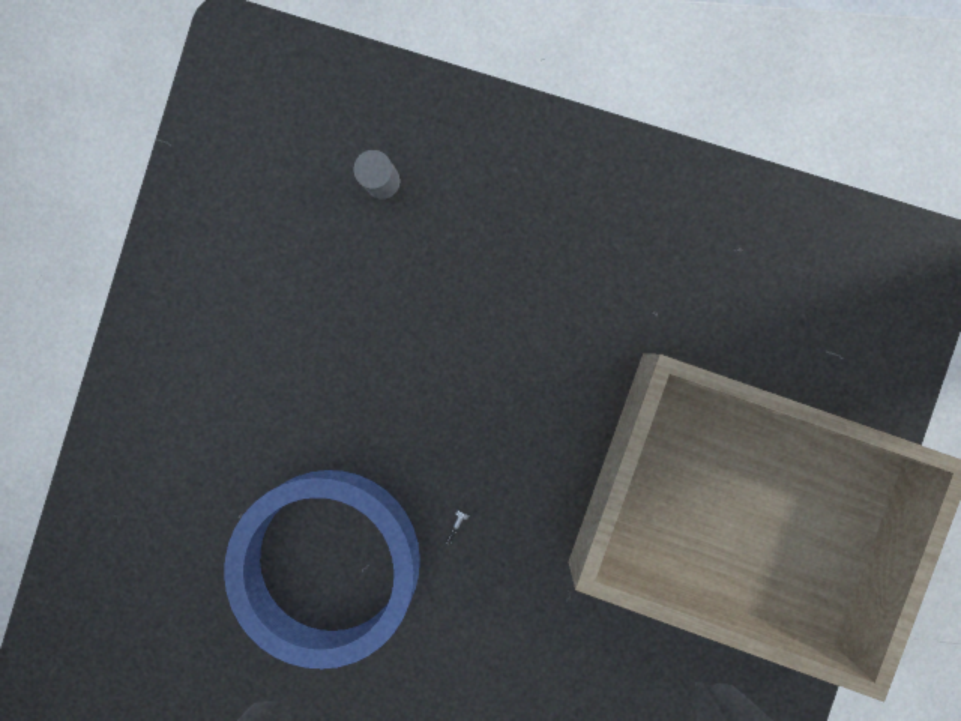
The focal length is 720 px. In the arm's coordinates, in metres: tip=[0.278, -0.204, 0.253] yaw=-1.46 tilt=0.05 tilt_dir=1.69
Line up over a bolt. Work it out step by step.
Bolt: pixel (461, 515)
Going straight down, the gripper lands at: (507, 476)
Gap right in the image ≈ -0.024 m
Gap up in the image ≈ -0.017 m
Image right, in the arm's axes = (cos(yaw), sin(yaw)) = (cos(-1.46), sin(-1.46)) = (0.111, -0.994)
Image up, in the arm's axes = (-sin(yaw), cos(yaw)) = (0.994, 0.111)
Move = gap right × image right + gap up × image up = -0.024 × (0.111, -0.994) + (-0.017) × (0.994, 0.111) = (-0.020, 0.022) m
Target = tip + move = (0.278, -0.204) + (-0.020, 0.022) = (0.258, -0.182) m
Length of the move = √((-0.020)² + 0.022²) = 0.030 m
Already lined up (within 0.02 m)? 0.030 ≥ 0.02, so no
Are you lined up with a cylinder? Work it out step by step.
Cylinder: pixel (377, 174)
Going straight down, the gripper lands at: (507, 476)
Gap right in the image ≈ -0.058 m
Gap up in the image ≈ 0.154 m
Image right, in the arm's axes = (cos(yaw), sin(yaw)) = (cos(-1.46), sin(-1.46)) = (0.111, -0.994)
Image up, in the arm's axes = (-sin(yaw), cos(yaw)) = (0.994, 0.111)
Move = gap right × image right + gap up × image up = -0.058 × (0.111, -0.994) + 0.154 × (0.994, 0.111) = (0.147, 0.075) m
Target = tip + move = (0.278, -0.204) + (0.147, 0.075) = (0.425, -0.129) m
Length of the move = √(0.147² + 0.075²) = 0.165 m
Lined up (within 0.02 m)? 0.165 ≥ 0.02, so no
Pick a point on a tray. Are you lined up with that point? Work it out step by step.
Tray: pixel (766, 524)
Going straight down, the gripper lands at: (507, 476)
Gap right in the image ≈ 0.132 m
Gap up in the image ≈ -0.027 m
Image right, in the arm's axes = (cos(yaw), sin(yaw)) = (cos(-1.46), sin(-1.46)) = (0.111, -0.994)
Image up, in the arm's axes = (-sin(yaw), cos(yaw)) = (0.994, 0.111)
Move = gap right × image right + gap up × image up = 0.132 × (0.111, -0.994) + (-0.027) × (0.994, 0.111) = (-0.012, -0.134) m
Target = tip + move = (0.278, -0.204) + (-0.012, -0.134) = (0.266, -0.338) m
Length of the move = √((-0.012)² + (-0.134)²) = 0.135 m
Lined up (within 0.02 m)? 0.135 ≥ 0.02, so no
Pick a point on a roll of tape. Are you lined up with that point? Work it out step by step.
Roll of tape: pixel (281, 625)
Going straight down, the gripper lands at: (507, 476)
Gap right in the image ≈ -0.119 m
Gap up in the image ≈ -0.071 m
Image right, in the arm's axes = (cos(yaw), sin(yaw)) = (cos(-1.46), sin(-1.46)) = (0.111, -0.994)
Image up, in the arm's axes = (-sin(yaw), cos(yaw)) = (0.994, 0.111)
Move = gap right × image right + gap up × image up = -0.119 × (0.111, -0.994) + (-0.071) × (0.994, 0.111) = (-0.084, 0.110) m
Target = tip + move = (0.278, -0.204) + (-0.084, 0.110) = (0.194, -0.094) m
Length of the move = √((-0.084)² + 0.110²) = 0.138 m
Lined up (within 0.02 m)? 0.138 ≥ 0.02, so no
